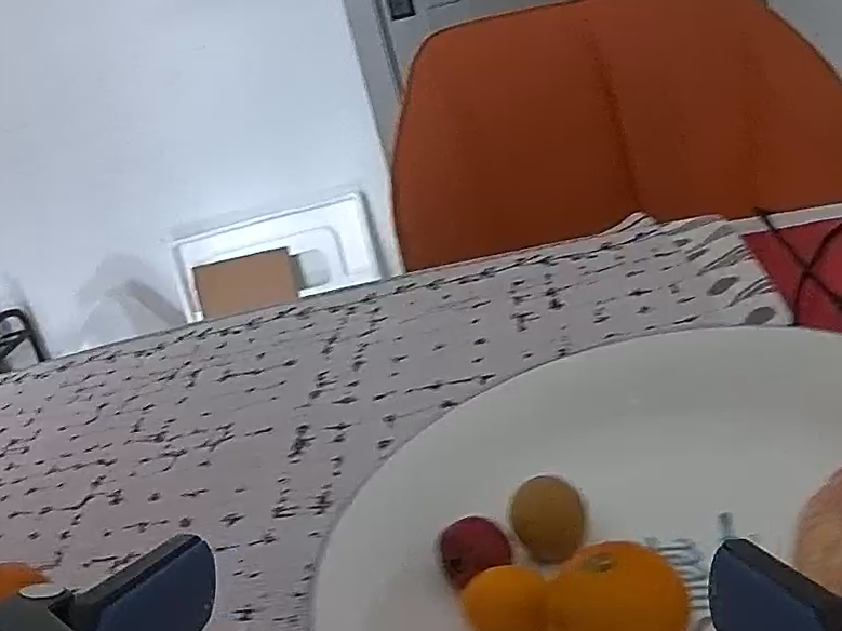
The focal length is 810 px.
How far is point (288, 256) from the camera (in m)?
1.770
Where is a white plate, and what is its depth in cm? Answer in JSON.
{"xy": [678, 435], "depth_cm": 28.3}
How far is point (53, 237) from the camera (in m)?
1.799
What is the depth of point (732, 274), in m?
0.418
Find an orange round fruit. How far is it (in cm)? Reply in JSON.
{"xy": [503, 606], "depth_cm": 21.9}
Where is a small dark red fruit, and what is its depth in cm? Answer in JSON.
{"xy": [473, 542], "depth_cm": 24.3}
